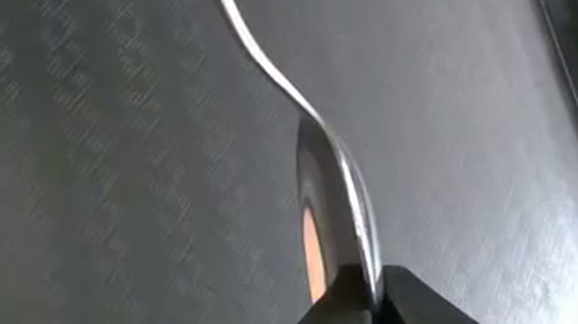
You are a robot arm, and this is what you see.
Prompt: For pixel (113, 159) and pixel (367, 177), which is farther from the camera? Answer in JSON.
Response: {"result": "pixel (367, 177)"}

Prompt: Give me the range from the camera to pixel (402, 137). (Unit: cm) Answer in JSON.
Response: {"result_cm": 26.7}

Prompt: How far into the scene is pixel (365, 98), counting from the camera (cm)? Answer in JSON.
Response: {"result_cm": 26.4}

